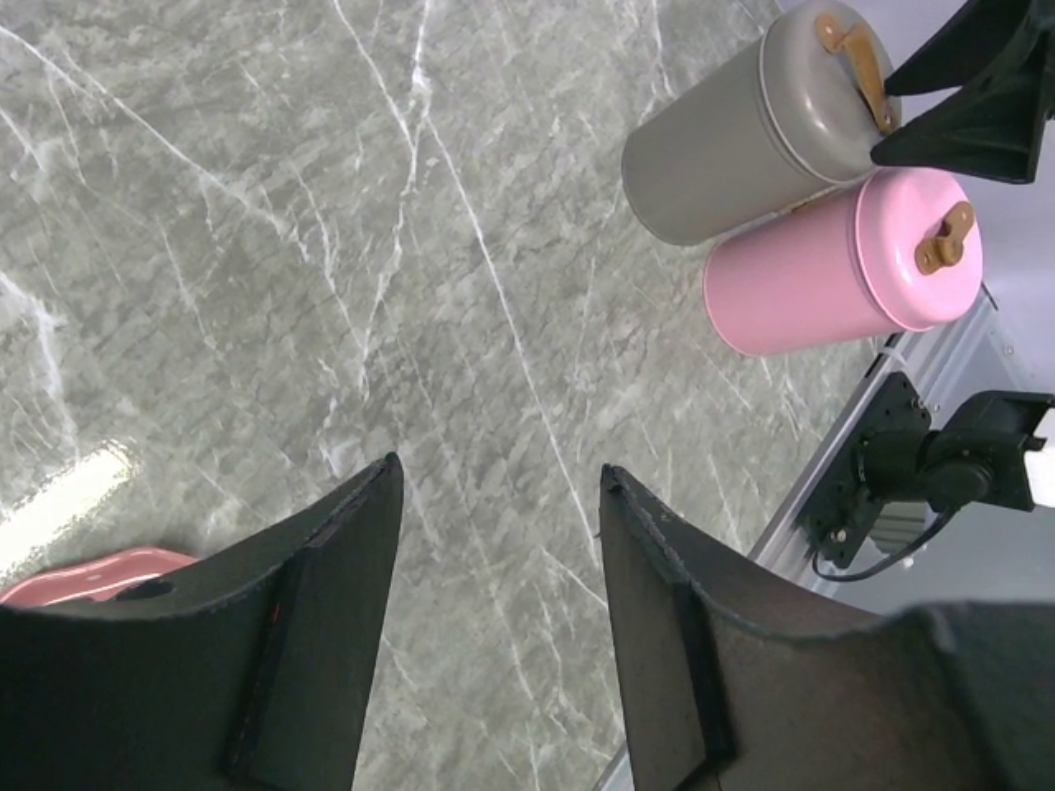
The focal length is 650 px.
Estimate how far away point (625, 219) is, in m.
0.496
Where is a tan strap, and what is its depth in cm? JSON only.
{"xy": [854, 42], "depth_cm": 36.0}
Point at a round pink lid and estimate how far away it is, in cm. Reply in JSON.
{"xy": [902, 205], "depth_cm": 38.7}
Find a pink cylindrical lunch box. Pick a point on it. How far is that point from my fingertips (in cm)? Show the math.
Where the fingertips would meet: pixel (499, 476), depth ≈ 14.9 cm
Pink cylindrical lunch box: pixel (877, 259), depth ≈ 38.9 cm
Forward = object depth - fingertip depth = 38.9 - 14.9 = 24.0 cm
Right of the fingertips ≈ 22.0 cm
Down from the fingertips ≈ -10.3 cm
Straight-line distance = sqrt(forward^2 + right^2 + down^2) = sqrt(24.0^2 + 22.0^2 + (-10.3)^2) = 34.1 cm
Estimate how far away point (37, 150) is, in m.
0.328
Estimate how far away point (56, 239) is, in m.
0.329
